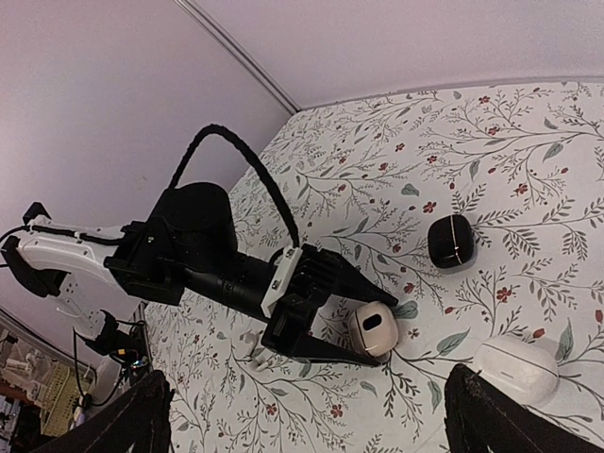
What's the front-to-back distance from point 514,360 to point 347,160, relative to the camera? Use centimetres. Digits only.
35.6
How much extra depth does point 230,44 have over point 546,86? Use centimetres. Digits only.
49.0
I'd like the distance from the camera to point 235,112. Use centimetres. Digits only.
87.2
